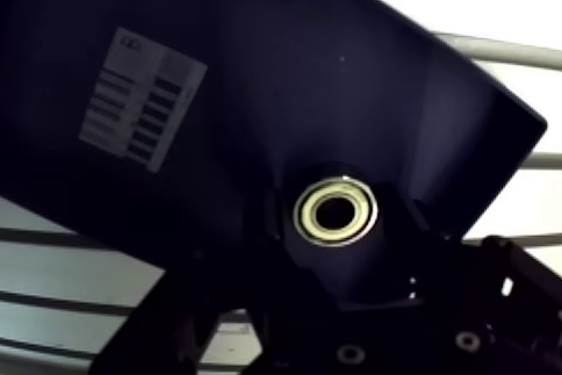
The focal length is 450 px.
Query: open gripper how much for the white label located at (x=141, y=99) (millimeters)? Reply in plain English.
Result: A gripper closing on the white label located at (x=141, y=99) needs an opening of about 36 millimeters.
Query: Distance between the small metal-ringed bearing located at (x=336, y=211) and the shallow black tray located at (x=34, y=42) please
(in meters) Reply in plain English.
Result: The small metal-ringed bearing located at (x=336, y=211) and the shallow black tray located at (x=34, y=42) are 0.138 meters apart.
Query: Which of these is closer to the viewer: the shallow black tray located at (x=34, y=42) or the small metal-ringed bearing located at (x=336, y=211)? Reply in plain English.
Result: Between the small metal-ringed bearing located at (x=336, y=211) and the shallow black tray located at (x=34, y=42), the nearer to the camera turns out to be the shallow black tray.
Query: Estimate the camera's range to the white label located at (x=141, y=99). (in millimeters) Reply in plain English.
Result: The estimated depth of the white label located at (x=141, y=99) from the camera is 162 millimeters.
